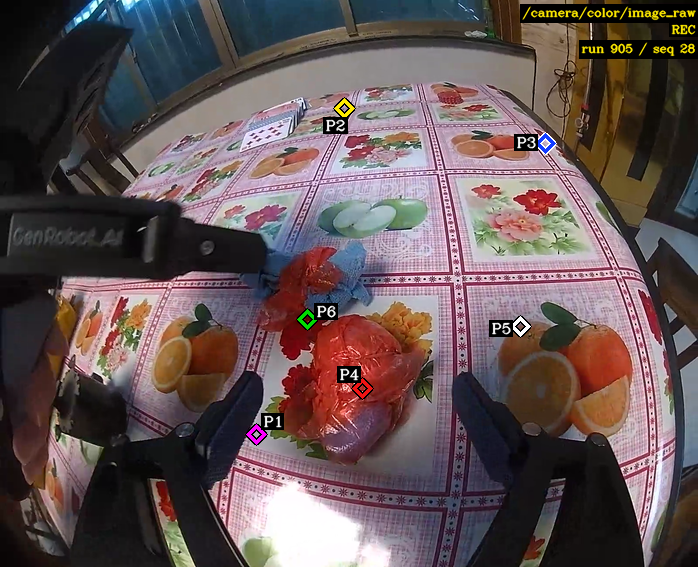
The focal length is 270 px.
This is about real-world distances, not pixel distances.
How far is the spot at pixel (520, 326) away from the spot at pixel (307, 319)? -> The distance from the spot at pixel (520, 326) to the spot at pixel (307, 319) is 13 cm.
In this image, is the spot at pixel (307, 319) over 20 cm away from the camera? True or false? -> False.
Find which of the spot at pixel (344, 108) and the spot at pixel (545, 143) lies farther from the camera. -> Between the spot at pixel (344, 108) and the spot at pixel (545, 143), the greater distance from the camera belongs to the spot at pixel (344, 108).
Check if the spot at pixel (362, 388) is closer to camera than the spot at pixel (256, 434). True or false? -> True.
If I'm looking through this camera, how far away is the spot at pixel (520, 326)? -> Looking through the camera, the spot at pixel (520, 326) is about 13 cm away.
